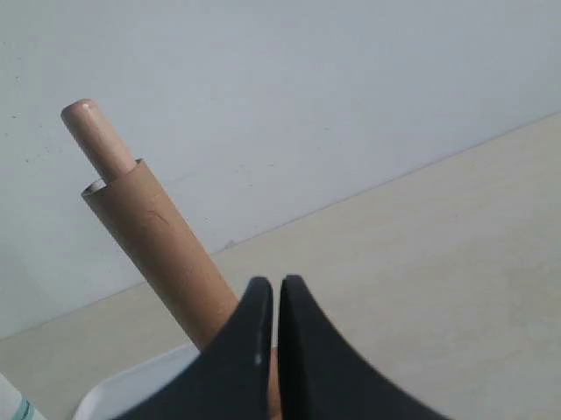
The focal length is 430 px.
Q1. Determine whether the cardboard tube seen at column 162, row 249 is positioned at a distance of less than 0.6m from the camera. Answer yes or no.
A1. yes

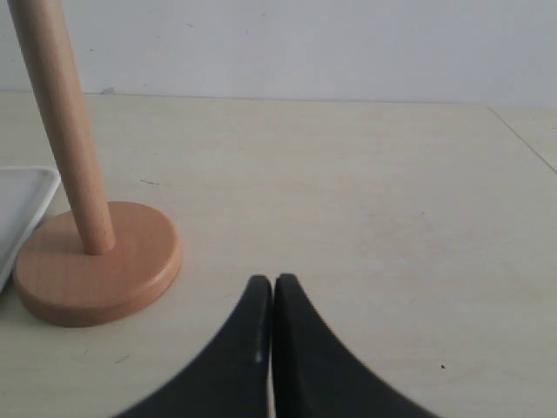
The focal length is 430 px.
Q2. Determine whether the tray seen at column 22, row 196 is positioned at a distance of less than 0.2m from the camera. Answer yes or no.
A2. no

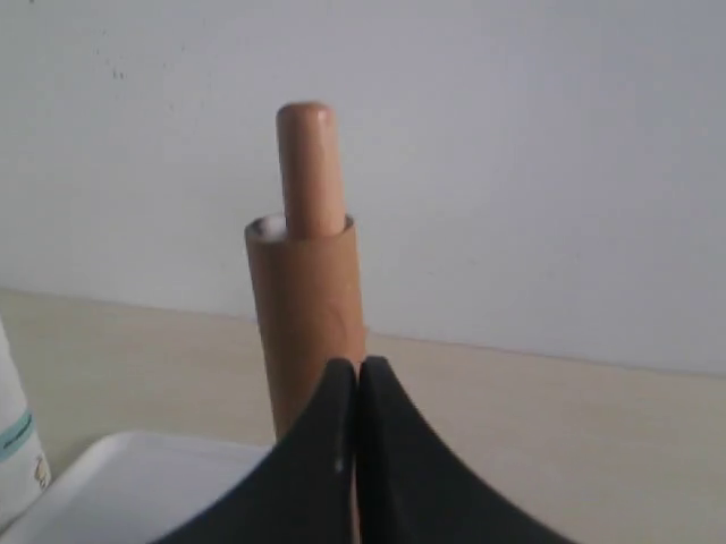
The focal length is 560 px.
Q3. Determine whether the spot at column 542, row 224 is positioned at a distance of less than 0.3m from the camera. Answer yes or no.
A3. no

